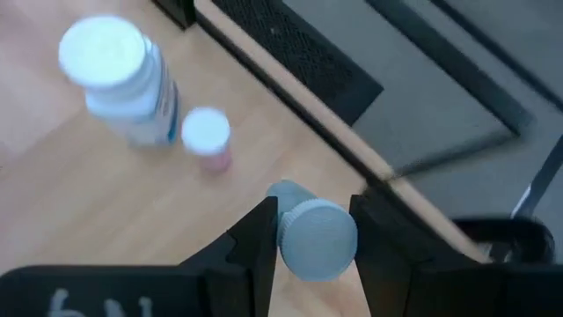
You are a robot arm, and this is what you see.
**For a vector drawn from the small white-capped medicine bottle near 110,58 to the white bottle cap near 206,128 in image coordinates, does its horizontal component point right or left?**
Right

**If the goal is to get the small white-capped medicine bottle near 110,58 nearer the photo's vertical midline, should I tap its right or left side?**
Left

